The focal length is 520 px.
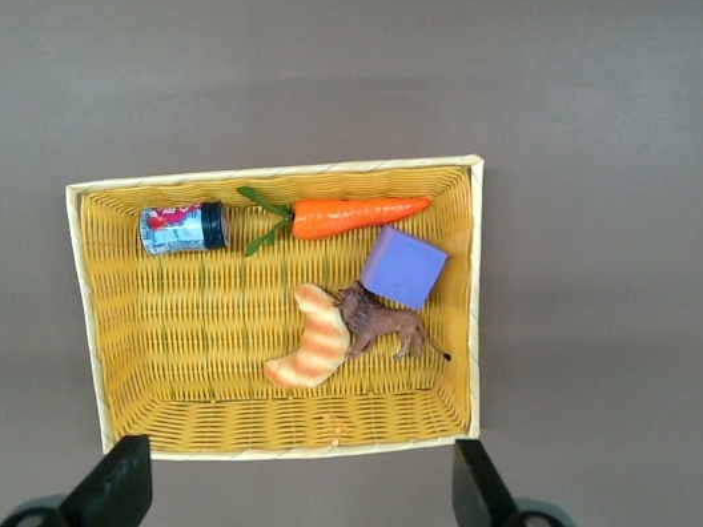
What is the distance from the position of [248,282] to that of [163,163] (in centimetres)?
15.3

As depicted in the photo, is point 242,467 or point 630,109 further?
point 242,467

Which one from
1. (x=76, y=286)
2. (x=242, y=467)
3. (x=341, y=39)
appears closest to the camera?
(x=341, y=39)

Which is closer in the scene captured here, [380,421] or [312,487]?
[380,421]

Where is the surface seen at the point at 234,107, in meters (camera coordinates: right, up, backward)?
(-0.119, 0.160, -0.524)

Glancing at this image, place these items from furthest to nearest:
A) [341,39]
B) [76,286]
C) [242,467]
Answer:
[242,467] > [76,286] > [341,39]

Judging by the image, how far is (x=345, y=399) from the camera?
0.574 meters

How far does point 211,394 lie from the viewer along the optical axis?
22.57 inches

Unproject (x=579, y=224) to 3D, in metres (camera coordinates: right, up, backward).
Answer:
(0.245, 0.042, -0.557)

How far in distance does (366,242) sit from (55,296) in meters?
0.344

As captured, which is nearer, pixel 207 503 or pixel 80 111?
pixel 80 111

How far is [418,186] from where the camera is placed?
1.685ft

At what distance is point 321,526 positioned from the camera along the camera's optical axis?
1.998 feet

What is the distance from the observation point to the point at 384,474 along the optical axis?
1.968 feet

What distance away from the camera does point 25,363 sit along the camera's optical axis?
1.848 feet

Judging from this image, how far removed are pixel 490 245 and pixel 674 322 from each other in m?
0.230

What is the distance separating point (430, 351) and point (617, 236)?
0.238 meters

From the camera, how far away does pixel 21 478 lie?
0.586 metres

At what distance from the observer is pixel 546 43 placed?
0.524m

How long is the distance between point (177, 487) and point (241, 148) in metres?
0.397

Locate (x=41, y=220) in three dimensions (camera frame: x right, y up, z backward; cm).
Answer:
(-32.9, 4.6, -53.7)

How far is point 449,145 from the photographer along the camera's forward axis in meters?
0.538

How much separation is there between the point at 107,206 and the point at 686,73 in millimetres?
603
